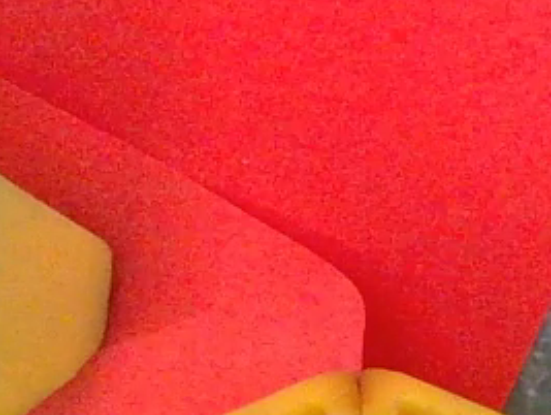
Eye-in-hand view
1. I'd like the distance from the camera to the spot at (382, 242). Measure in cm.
about 9.9 centimeters
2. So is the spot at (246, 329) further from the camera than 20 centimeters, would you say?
no
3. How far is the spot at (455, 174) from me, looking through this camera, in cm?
about 9.7 centimeters
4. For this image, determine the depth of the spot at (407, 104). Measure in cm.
about 10.0 centimeters
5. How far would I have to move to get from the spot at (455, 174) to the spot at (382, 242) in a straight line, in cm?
about 1.2 centimeters
